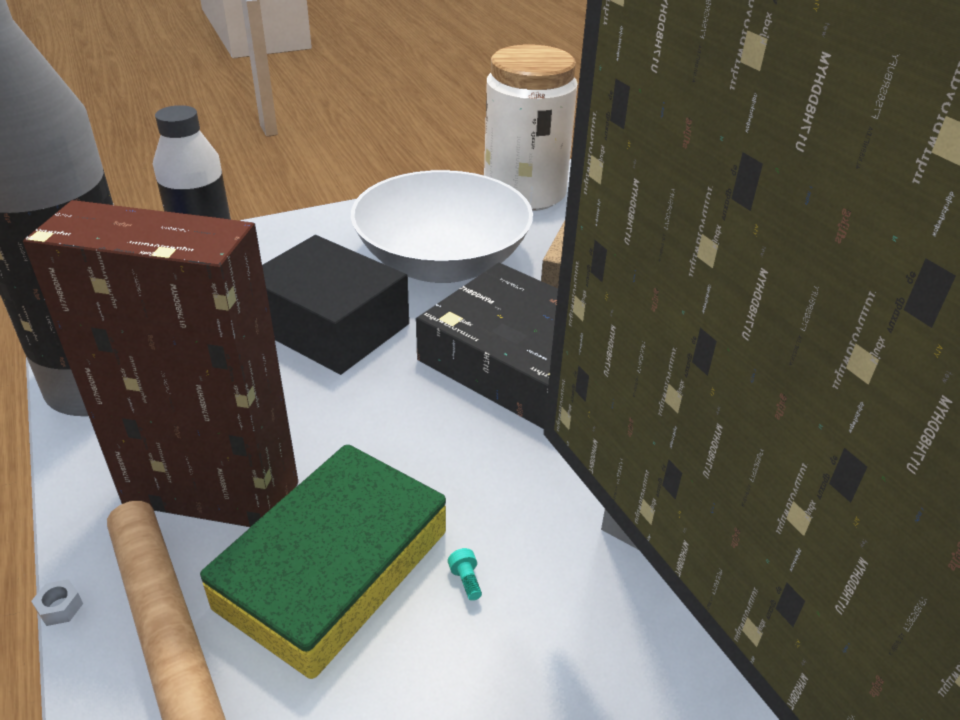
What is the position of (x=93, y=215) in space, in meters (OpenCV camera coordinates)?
(-0.181, -0.068, 0.386)

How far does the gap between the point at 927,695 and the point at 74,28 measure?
135.89 inches

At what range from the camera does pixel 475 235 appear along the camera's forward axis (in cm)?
71.7

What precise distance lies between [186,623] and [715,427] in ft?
0.904

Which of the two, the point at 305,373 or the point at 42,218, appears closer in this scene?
the point at 42,218

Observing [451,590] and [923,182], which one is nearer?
[923,182]

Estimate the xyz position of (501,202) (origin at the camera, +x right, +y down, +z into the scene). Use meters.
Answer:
(0.019, -0.136, 0.710)

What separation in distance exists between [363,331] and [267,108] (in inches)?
74.43

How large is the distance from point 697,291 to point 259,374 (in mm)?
240

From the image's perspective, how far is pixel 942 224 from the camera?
0.588 ft

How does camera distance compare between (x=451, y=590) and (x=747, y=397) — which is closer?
(x=747, y=397)

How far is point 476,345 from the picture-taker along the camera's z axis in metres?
0.545

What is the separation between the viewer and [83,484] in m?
0.494

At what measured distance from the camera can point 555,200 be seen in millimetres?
763

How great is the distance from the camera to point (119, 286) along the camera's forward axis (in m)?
0.375

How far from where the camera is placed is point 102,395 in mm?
424

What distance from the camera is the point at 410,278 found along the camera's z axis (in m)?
0.674
